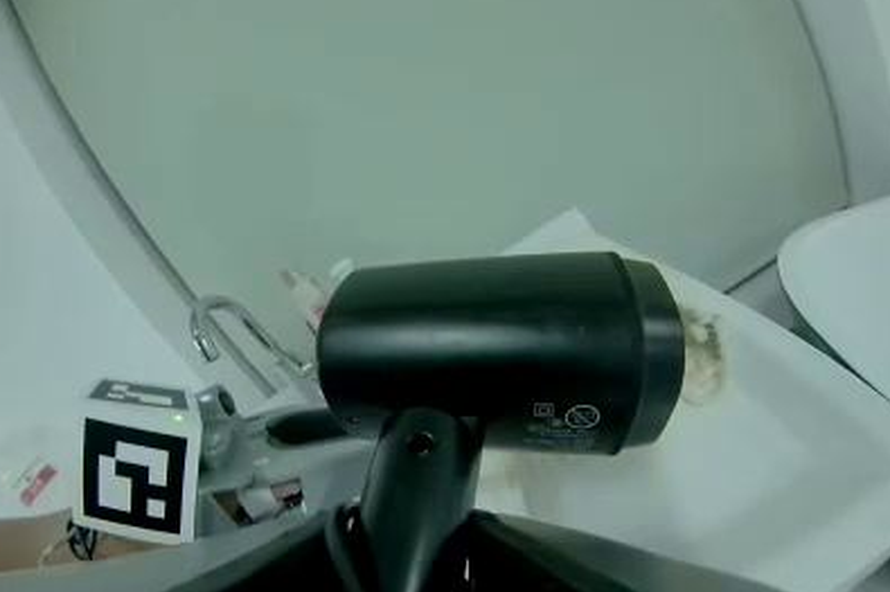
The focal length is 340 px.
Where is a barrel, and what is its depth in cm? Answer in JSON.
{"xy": [499, 350], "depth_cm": 10.2}
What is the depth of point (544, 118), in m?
0.51
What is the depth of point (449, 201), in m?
0.60
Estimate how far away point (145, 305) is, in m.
0.64
